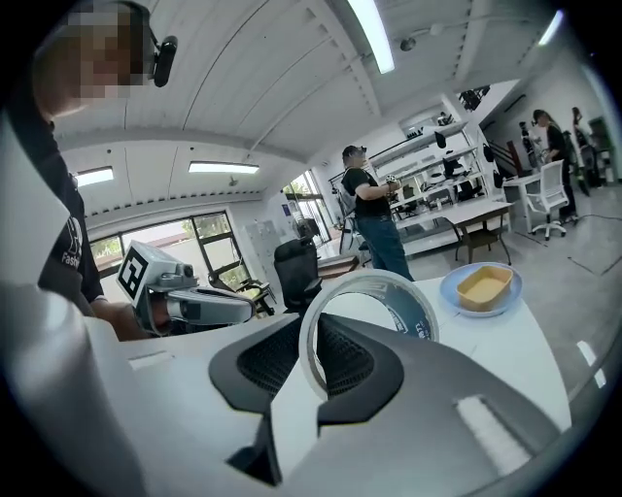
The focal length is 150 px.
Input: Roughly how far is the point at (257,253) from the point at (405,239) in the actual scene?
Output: That's roughly 335.7 cm.
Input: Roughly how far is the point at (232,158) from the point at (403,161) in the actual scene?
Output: That's roughly 718.2 cm.
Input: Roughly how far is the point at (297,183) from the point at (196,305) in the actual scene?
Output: That's roughly 576.1 cm.
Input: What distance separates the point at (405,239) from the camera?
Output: Estimated at 271.4 cm.
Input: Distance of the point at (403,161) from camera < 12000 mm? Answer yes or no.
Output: yes
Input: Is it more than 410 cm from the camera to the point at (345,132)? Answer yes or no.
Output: no
